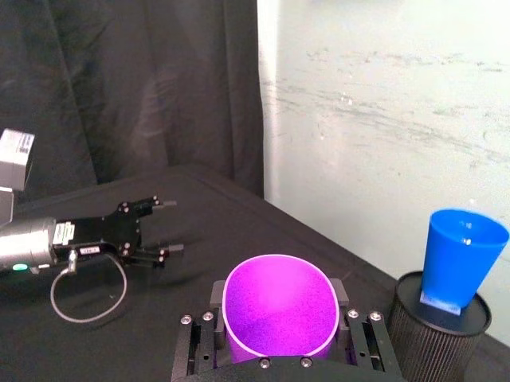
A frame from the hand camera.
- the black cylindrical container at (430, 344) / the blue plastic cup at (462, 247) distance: 98 mm
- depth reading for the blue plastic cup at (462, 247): 264 mm
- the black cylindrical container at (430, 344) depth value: 289 mm
